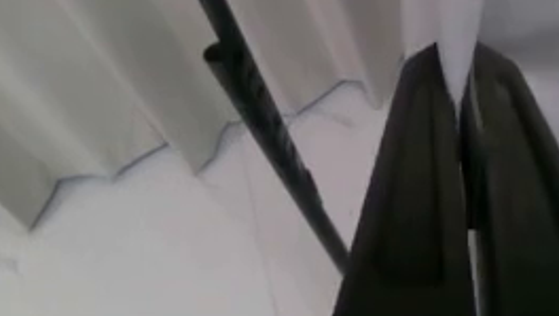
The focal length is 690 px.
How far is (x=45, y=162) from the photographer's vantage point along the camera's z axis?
1529mm

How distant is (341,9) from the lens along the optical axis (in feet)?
4.29

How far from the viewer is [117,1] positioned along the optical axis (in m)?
1.25

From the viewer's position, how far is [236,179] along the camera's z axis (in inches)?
57.88

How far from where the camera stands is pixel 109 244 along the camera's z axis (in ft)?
4.81

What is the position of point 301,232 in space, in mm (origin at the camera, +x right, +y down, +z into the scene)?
(47, 142, 1342)

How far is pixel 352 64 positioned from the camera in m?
1.44

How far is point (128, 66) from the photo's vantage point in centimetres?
132.1

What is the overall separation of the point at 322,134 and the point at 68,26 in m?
0.54

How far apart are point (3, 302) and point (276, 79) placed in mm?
683

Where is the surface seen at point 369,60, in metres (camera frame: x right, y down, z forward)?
(0.189, -0.202, 1.412)

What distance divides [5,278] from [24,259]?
0.157 feet

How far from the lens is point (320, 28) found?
1400 millimetres

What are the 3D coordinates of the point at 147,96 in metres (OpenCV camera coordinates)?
(-0.250, -0.120, 1.371)

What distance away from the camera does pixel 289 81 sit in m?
1.47
